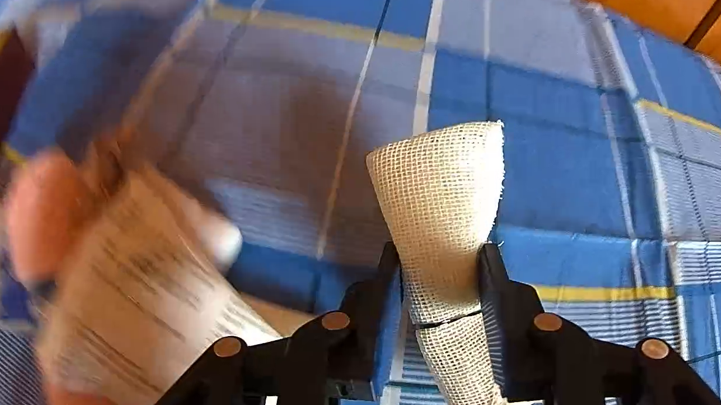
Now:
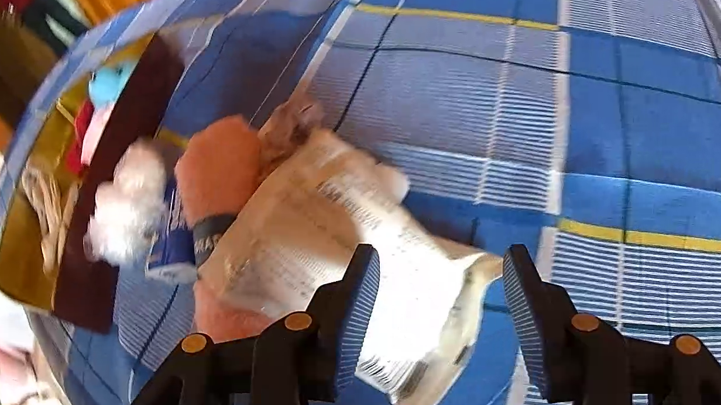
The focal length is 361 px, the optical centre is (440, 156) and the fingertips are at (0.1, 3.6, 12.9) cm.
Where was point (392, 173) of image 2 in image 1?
[221, 222]
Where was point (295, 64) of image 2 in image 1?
[137, 77]
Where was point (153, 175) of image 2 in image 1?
out of view
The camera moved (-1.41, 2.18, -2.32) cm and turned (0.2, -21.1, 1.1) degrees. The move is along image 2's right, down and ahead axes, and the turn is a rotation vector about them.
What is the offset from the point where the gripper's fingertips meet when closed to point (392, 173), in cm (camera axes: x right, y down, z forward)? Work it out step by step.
Same point in image 1: (221, 222)
Lens distortion: too large to triangulate
Depth ≈ 17.2 cm
Right of the camera = (x - centre x) × depth / focal length = (392 - 440) × 17.2 / 361 = -2.3 cm
Down from the camera = (y - centre y) × depth / focal length = (173 - 156) × 17.2 / 361 = 0.8 cm
Offset = (right, down, depth) - fingertips = (-2.3, 0.8, 17.2) - (0.1, 3.6, 12.9) = (-2.4, -2.8, 4.3) cm
If I closed now, would that point be between the fingertips? no
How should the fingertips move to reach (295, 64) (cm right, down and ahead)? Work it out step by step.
Same point in image 1: (137, 77)
Lens distortion: too large to triangulate
Depth ≈ 25.4 cm
Right of the camera ≈ -11.1 cm
Down from the camera ≈ -7.1 cm
Offset = (right, down, depth) - fingertips = (-11.1, -7.1, 25.4) - (0.1, 3.6, 12.9) = (-11.2, -10.7, 12.5) cm
If I closed now, would that point be between the fingertips? no
